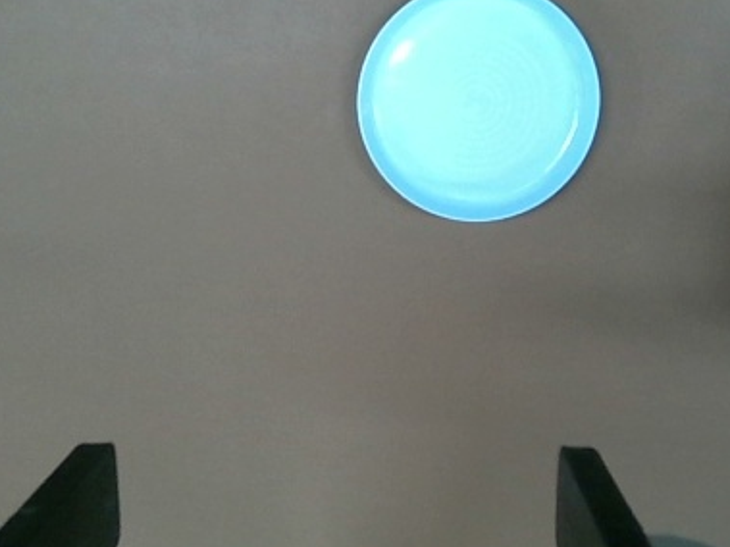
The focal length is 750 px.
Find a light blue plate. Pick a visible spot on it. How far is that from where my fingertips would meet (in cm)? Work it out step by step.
Where the fingertips would meet: pixel (336, 488), depth ≈ 16.4 cm
Light blue plate: pixel (478, 97), depth ≈ 58.9 cm
Ahead = object depth - fingertip depth = 58.9 - 16.4 = 42.5 cm
Right of the fingertips ≈ 8.5 cm
Down from the fingertips ≈ -14.8 cm
Straight-line distance = sqrt(ahead^2 + right^2 + down^2) = sqrt(42.5^2 + 8.5^2 + (-14.8)^2) = 45.8 cm
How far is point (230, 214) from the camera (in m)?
0.633
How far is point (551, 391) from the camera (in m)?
0.629
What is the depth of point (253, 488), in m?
0.673
